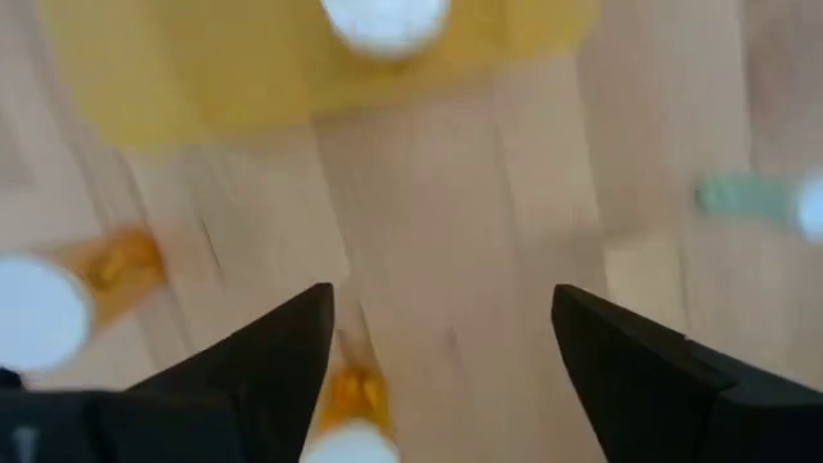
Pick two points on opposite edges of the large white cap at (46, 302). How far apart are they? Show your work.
Actual size: about 4.0 cm
Opposite edges: (46, 261), (46, 368)
Apparent size = 368 - 261 = 107 px
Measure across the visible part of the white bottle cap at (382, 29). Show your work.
Actual size: about 3.8 cm
Opposite edges: (334, 29), (443, 29)
Apparent size = 443 - 334 = 109 px
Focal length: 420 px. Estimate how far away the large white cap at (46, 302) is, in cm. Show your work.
Distance from the camera = focal length * actual size / apparent size = 420 * 4.0 / 107 = 15.7 cm
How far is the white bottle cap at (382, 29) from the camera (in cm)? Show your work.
Distance from the camera = focal length * actual size / apparent size = 420 * 3.8 / 109 = 14.6 cm
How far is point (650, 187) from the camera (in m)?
0.232
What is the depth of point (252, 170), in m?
0.213
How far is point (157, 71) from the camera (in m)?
0.198
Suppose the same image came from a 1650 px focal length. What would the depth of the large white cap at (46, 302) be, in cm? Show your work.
Distance from the camera = focal length * actual size / apparent size = 1650 * 4.0 / 107 = 61.7 cm
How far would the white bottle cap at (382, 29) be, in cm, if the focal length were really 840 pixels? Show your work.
Distance from the camera = focal length * actual size / apparent size = 840 * 3.8 / 109 = 29.3 cm
